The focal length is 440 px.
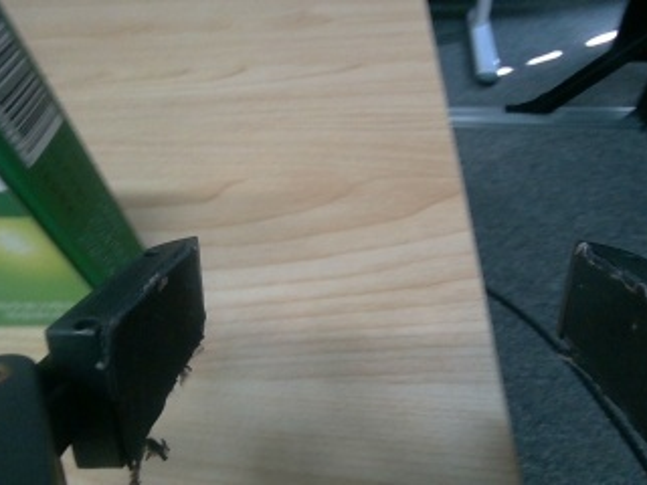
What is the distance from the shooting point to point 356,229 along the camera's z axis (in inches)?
6.44

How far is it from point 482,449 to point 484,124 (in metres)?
1.32

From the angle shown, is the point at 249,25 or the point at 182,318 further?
the point at 249,25

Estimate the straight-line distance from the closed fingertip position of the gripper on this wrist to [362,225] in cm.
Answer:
5.4

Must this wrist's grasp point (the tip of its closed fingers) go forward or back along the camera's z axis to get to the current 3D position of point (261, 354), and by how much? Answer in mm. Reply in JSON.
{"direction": "forward", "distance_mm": 20}

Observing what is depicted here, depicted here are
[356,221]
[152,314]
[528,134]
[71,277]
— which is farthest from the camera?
[528,134]

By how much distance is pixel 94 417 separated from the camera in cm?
6.5

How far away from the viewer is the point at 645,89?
120.3 cm

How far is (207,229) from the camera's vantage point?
0.17 m

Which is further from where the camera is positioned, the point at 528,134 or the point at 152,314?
the point at 528,134

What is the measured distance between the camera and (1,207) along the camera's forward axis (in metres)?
0.11

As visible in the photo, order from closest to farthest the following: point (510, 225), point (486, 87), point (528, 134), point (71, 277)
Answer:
point (71, 277) < point (510, 225) < point (528, 134) < point (486, 87)

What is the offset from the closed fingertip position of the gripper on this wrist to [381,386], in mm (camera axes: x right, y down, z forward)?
(4, 34, 11)

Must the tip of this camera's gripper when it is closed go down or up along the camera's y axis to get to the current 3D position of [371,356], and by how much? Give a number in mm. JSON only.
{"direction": "down", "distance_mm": 27}

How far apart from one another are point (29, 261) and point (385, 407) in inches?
4.11

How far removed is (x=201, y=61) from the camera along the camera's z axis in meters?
0.26

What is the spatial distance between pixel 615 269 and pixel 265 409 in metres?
0.09

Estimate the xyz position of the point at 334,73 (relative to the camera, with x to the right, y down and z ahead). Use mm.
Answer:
(6, -93, 241)

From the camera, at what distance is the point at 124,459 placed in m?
0.07

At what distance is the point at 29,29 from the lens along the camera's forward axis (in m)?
0.31

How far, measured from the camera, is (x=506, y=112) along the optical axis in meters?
1.32

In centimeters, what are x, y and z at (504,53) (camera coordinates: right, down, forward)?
(67.6, -70.5, 161.0)

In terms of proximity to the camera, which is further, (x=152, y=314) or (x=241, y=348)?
(x=241, y=348)

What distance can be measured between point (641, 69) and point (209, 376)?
1802 mm

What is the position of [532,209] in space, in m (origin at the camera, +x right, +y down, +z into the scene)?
(0.506, -0.081, 1.043)

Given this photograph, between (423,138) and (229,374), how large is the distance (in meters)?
0.13

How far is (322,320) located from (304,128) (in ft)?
0.35
